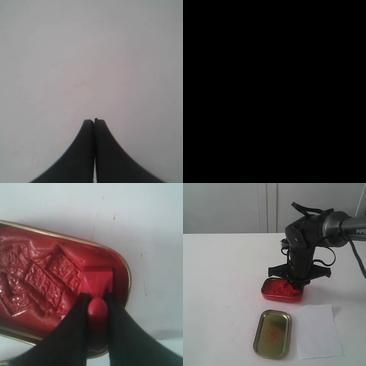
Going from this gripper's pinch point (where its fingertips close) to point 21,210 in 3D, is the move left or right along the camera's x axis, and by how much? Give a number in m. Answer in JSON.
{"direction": "left", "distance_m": 0.061}

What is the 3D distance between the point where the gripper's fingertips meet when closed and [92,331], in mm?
20

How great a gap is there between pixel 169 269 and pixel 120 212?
66mm

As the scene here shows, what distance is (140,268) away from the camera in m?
0.164

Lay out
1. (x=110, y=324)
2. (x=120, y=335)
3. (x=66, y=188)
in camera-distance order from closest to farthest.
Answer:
(x=120, y=335)
(x=110, y=324)
(x=66, y=188)

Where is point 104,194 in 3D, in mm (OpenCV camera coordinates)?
(11, -67, 156)

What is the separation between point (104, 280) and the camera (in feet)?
0.360

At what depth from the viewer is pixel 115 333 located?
0.091 metres

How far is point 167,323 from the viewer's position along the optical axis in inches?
6.74

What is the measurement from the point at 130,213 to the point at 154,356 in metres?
0.124

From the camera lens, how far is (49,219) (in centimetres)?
15.9

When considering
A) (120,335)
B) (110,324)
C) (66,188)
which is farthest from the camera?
(66,188)

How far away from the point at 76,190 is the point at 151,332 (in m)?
0.141

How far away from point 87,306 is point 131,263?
0.073 metres

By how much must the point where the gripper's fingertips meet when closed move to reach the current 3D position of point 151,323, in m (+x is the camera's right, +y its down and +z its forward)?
(0.051, 0.018, 0.050)

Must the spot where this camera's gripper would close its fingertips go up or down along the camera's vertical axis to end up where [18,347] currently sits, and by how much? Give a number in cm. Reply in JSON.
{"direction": "down", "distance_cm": 3.9}

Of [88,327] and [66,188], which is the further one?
[66,188]

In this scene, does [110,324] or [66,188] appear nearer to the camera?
[110,324]

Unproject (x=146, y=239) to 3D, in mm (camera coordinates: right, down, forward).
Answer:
(48, -30, 161)

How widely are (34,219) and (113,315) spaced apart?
109 millimetres

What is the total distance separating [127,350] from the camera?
0.067m

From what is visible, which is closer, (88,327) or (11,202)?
(88,327)

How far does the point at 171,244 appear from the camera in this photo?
0.529 ft

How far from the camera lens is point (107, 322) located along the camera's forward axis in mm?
105

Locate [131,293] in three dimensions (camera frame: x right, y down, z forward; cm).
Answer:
(3.5, 1.7, 16.7)

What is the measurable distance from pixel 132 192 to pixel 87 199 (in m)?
0.039

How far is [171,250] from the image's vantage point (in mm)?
162
